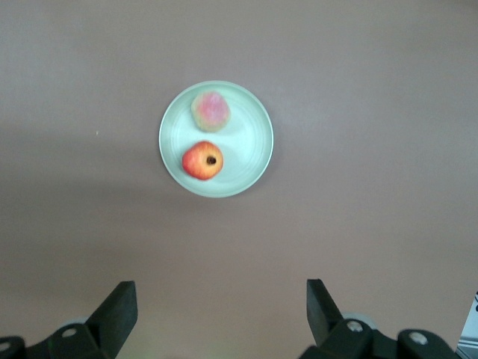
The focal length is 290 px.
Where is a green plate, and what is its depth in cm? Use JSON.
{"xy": [244, 141], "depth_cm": 59.2}
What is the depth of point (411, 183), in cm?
62.4
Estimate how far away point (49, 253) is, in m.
0.612
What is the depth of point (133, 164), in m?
0.590
